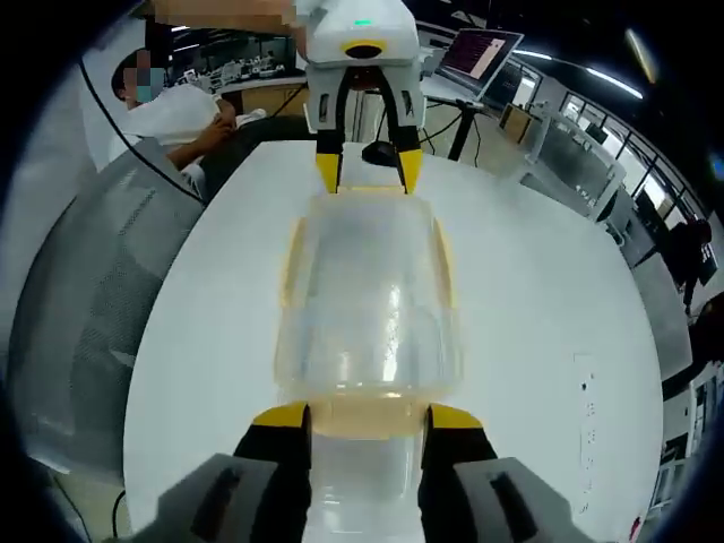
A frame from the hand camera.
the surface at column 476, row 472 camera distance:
2 in.
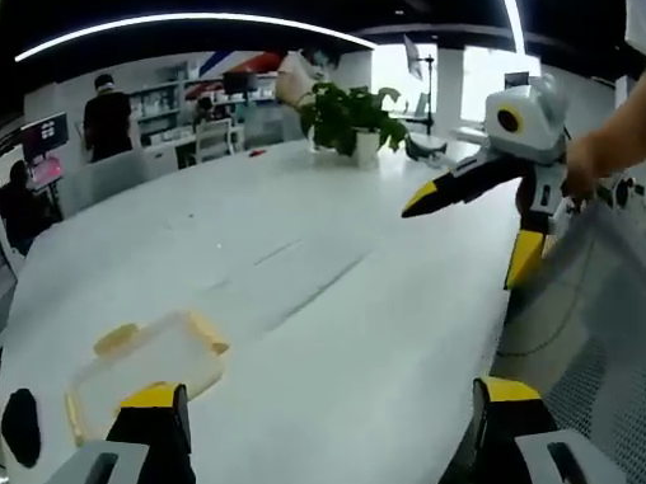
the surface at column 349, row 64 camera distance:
204 in.
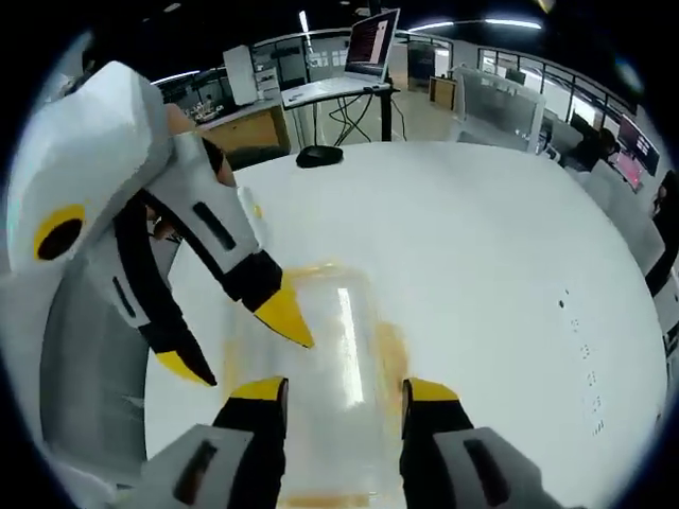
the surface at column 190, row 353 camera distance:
4 in.
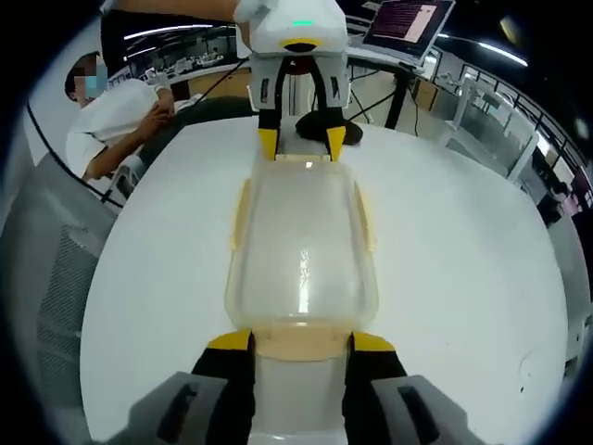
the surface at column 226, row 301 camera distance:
5 in.
